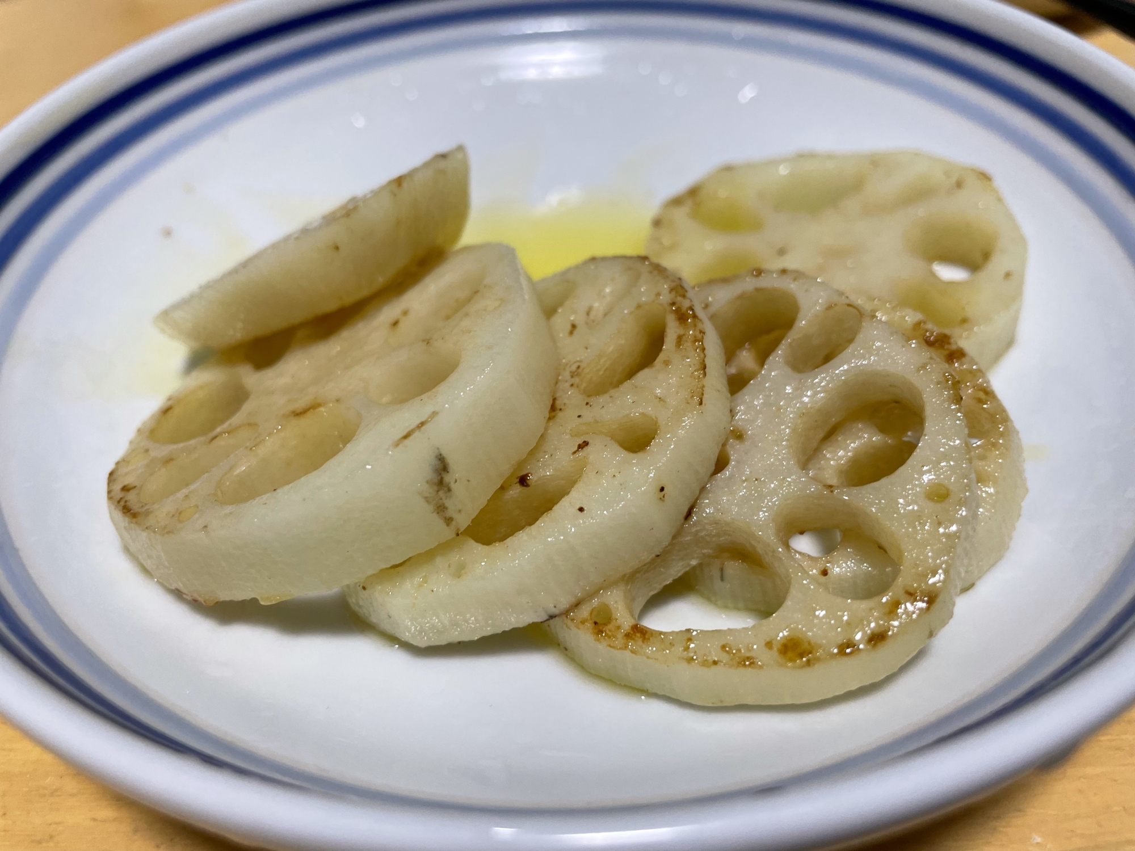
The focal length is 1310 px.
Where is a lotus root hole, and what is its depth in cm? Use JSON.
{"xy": [289, 450], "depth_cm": 16.7}
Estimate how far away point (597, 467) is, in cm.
15.8
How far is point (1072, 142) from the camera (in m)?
0.212
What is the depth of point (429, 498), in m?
0.154
